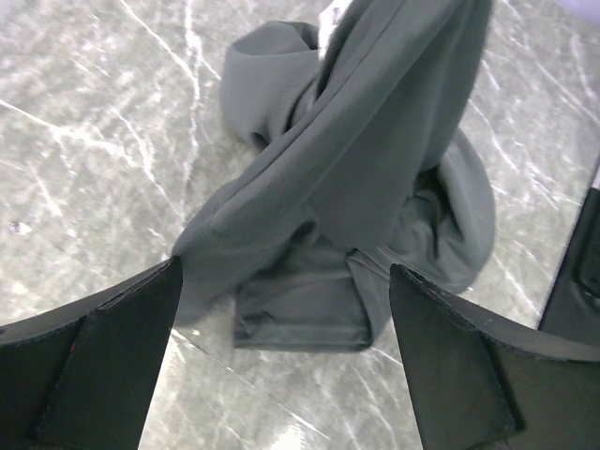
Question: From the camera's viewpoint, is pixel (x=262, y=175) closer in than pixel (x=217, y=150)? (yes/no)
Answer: Yes

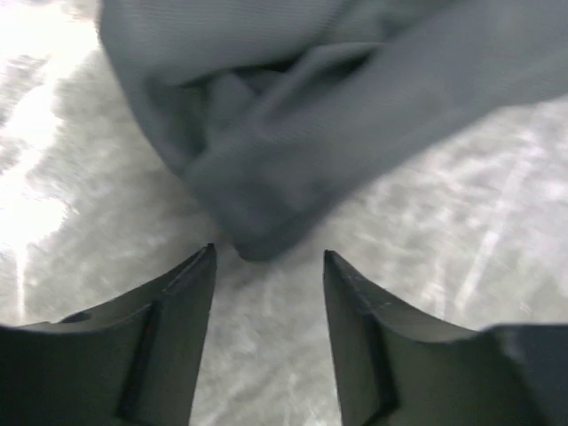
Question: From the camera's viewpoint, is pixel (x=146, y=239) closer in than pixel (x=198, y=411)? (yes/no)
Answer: Yes

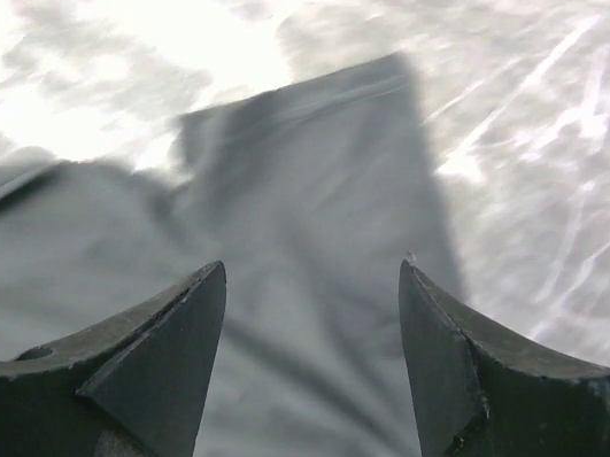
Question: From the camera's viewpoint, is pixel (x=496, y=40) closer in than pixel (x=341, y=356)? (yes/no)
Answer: Yes

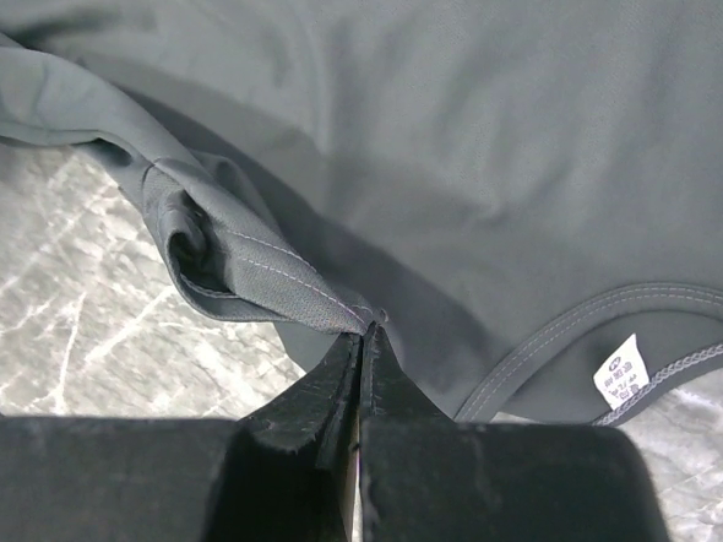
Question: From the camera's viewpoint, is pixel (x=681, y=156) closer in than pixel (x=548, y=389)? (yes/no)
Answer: Yes

